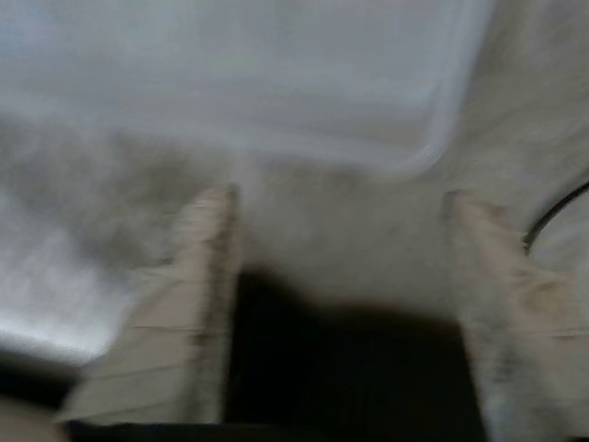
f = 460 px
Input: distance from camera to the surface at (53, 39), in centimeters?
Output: 30.9
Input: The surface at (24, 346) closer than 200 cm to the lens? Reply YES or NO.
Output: YES.
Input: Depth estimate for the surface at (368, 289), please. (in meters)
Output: 0.467
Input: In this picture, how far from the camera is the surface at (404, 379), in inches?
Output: 17.0
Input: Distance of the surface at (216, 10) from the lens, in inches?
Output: 10.4
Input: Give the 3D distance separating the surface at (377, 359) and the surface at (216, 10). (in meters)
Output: 0.344
